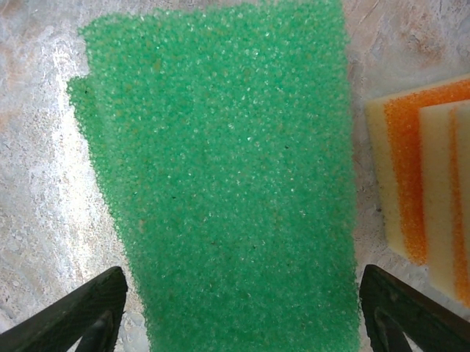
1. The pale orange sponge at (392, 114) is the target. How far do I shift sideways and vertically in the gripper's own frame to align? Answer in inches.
Shift 2.2 inches right and 1.9 inches up.
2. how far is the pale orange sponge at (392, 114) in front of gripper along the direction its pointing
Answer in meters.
Around 0.035 meters to go.
